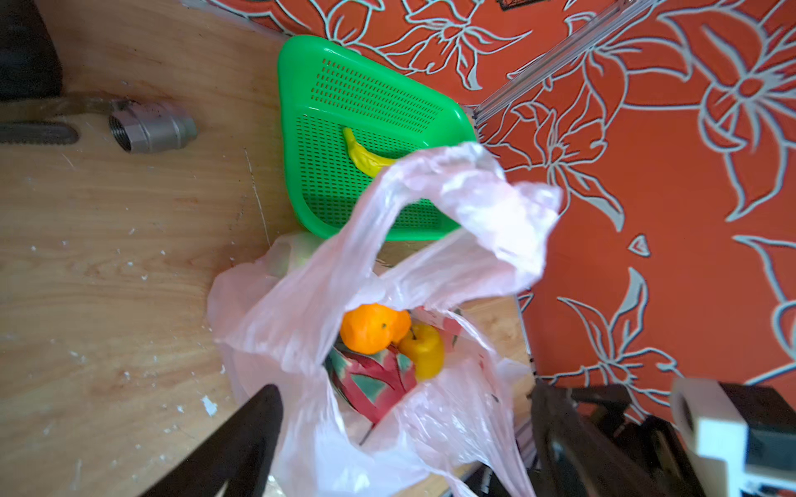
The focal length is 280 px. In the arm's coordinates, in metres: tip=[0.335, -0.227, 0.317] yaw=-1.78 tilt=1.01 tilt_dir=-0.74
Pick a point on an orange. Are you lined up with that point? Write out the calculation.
Orange: at (374, 325)
Going straight down, the gripper lands at: (237, 365)
Offset right in the image ≈ 0.105 m
Offset up in the image ≈ 0.039 m
Image right, in the arm's axes = (cos(yaw), sin(yaw)) = (cos(-1.78), sin(-1.78)) = (-0.208, -0.978)
Image up, in the arm's axes = (-sin(yaw), cos(yaw)) = (0.978, -0.208)
Move = offset right * image right + offset up * image up = 0.105 * (-0.208, -0.978) + 0.039 * (0.978, -0.208) = (0.016, -0.111) m
New position = tip + move = (0.335, -0.227) + (0.016, -0.111) = (0.351, -0.338) m
Length of the move = sqrt(0.016^2 + (-0.111)^2) = 0.112 m
Lined up (within 0.02 m)? 0.112 >= 0.02, so no
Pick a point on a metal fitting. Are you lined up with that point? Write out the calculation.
Metal fitting: at (150, 128)
Going straight down, the gripper lands at: (237, 365)
Offset right in the image ≈ -0.124 m
Offset up in the image ≈ 0.212 m
Image right, in the arm's axes = (cos(yaw), sin(yaw)) = (cos(-1.78), sin(-1.78)) = (-0.208, -0.978)
Image up, in the arm's axes = (-sin(yaw), cos(yaw)) = (0.978, -0.208)
Move = offset right * image right + offset up * image up = -0.124 * (-0.208, -0.978) + 0.212 * (0.978, -0.208) = (0.233, 0.077) m
New position = tip + move = (0.335, -0.227) + (0.233, 0.077) = (0.568, -0.150) m
Length of the move = sqrt(0.233^2 + 0.077^2) = 0.245 m
Lined up (within 0.02 m)? 0.245 >= 0.02, so no
